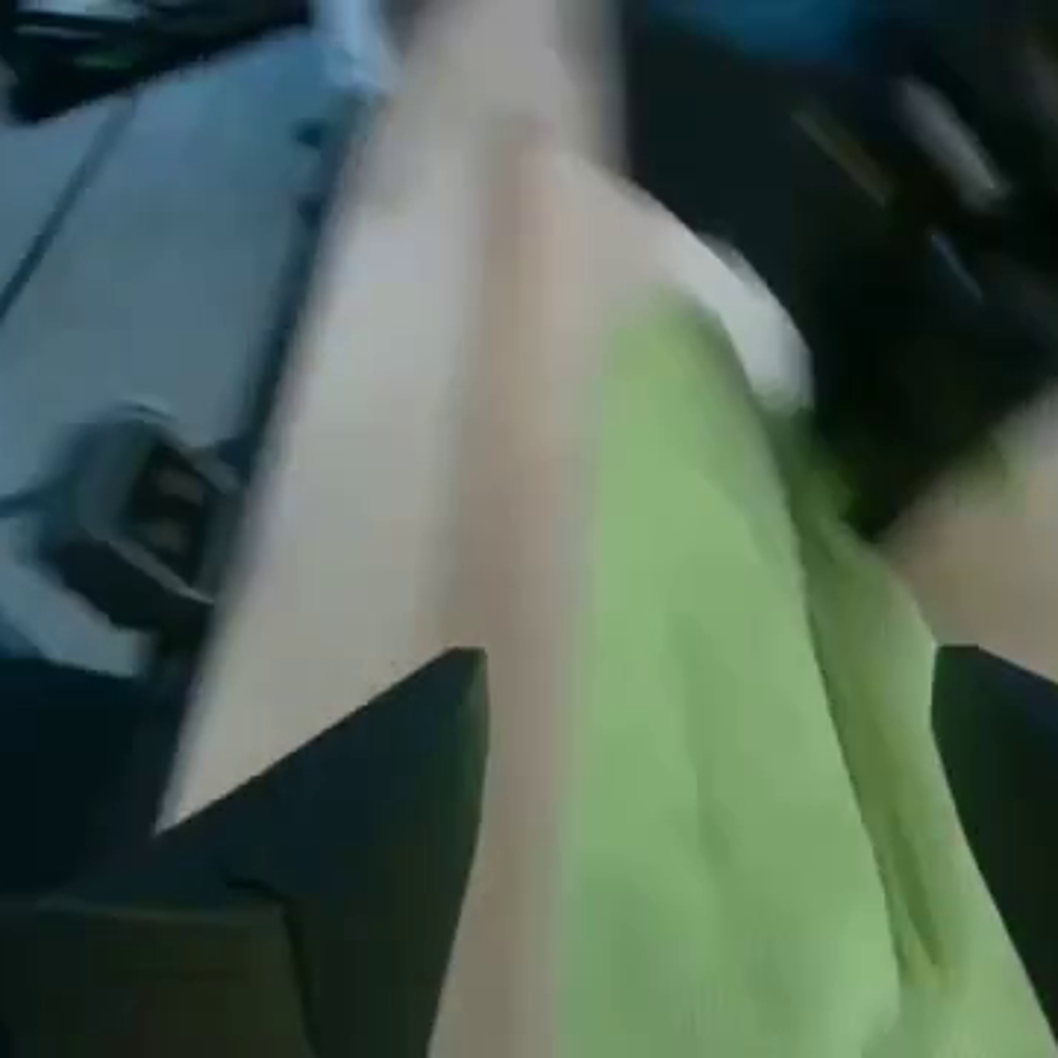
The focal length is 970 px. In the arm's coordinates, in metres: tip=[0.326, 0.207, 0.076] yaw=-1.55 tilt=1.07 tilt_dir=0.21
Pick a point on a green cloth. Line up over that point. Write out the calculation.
Green cloth: pixel (783, 924)
Where the gripper would land: (852, 904)
Error right in the image ≈ -0.012 m
Error up in the image ≈ -0.003 m
Image right, in the arm's axes = (cos(yaw), sin(yaw)) = (cos(-1.55), sin(-1.55)) = (0.021, -1.000)
Image up, in the arm's axes = (-sin(yaw), cos(yaw)) = (1.000, 0.021)
Move = error right × image right + error up × image up = -0.012 × (0.021, -1.000) + (-0.003) × (1.000, 0.021) = (-0.003, 0.012) m
Target = tip + move = (0.326, 0.207) + (-0.003, 0.012) = (0.323, 0.219) m
Length of the move = √((-0.003)² + 0.012²) = 0.012 m
Lined up to begin with (within 0.02 m)? 0.012 < 0.02, so yes
